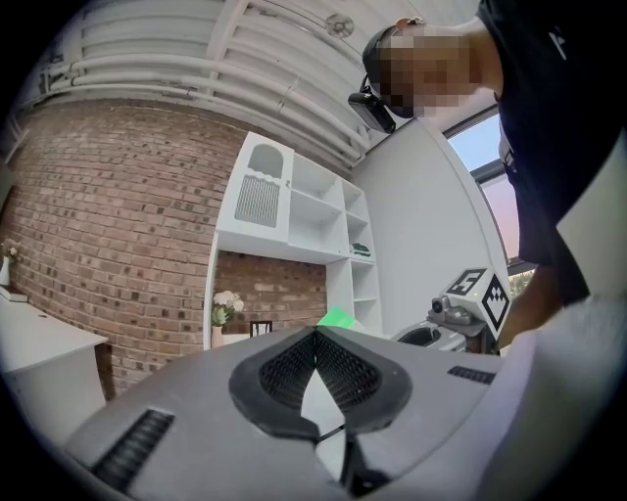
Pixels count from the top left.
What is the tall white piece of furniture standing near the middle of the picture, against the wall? It is a white cabinet with open shelves.
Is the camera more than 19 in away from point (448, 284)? yep
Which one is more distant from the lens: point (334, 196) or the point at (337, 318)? point (334, 196)
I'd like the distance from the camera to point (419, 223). 44.2 in
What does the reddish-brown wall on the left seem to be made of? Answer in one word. Brick
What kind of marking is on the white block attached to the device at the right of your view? It has black-and-white square fiducial markers on its faces.
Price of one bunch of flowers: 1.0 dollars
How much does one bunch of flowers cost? 1.0 dollars
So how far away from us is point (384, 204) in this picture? 56.7 in
